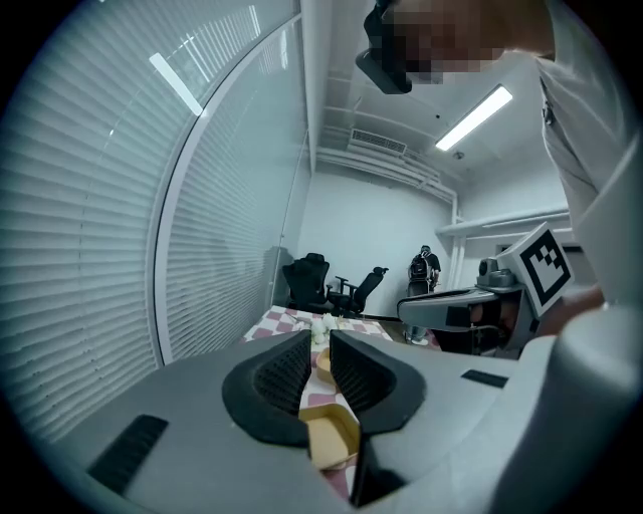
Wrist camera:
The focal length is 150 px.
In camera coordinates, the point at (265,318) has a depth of 0.6 meters.
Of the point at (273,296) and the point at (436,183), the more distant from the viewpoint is the point at (436,183).
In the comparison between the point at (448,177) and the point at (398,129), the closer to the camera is the point at (398,129).
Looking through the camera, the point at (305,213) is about 2.4 meters away.
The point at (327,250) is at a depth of 2.5 meters.
